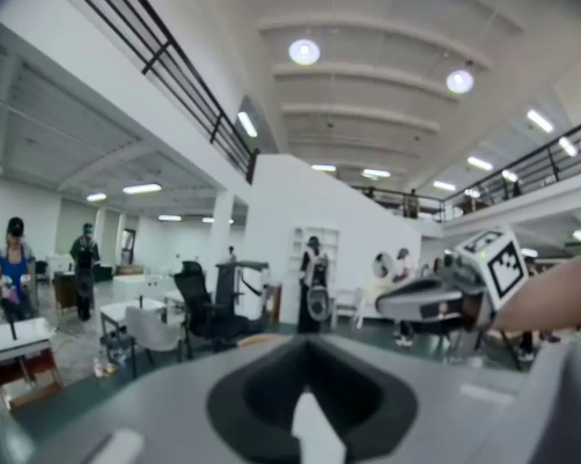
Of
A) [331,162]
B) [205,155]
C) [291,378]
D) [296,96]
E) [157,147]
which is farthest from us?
[331,162]

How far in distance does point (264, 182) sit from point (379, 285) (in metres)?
3.341

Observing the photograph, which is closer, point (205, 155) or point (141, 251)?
point (205, 155)

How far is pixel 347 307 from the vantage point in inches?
120.37

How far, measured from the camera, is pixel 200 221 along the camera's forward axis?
233.72 inches

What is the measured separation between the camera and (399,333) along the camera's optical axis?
2334 mm

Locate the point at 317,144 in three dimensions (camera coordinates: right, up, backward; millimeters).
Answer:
(1048, 3569, -6694)

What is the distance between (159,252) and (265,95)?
6241 mm

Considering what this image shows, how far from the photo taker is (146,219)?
17.578 feet

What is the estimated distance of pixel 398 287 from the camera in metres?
0.213

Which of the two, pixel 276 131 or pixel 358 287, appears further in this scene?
pixel 276 131

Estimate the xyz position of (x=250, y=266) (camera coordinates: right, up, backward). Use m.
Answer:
(-0.580, -0.495, -2.463)

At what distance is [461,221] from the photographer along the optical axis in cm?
350.8

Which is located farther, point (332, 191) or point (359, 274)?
point (332, 191)

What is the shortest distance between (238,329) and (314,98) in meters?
6.254

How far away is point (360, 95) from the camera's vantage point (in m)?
4.360

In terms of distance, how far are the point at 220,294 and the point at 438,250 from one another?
7.014 m

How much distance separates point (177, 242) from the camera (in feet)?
19.204

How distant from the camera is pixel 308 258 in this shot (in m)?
2.630

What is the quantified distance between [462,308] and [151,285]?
529.4 centimetres

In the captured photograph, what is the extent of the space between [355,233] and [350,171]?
5.629m

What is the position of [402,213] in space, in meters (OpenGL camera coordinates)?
(3.587, 0.667, -5.034)

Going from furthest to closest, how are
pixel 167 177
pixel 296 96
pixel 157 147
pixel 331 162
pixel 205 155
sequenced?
pixel 331 162, pixel 296 96, pixel 167 177, pixel 205 155, pixel 157 147
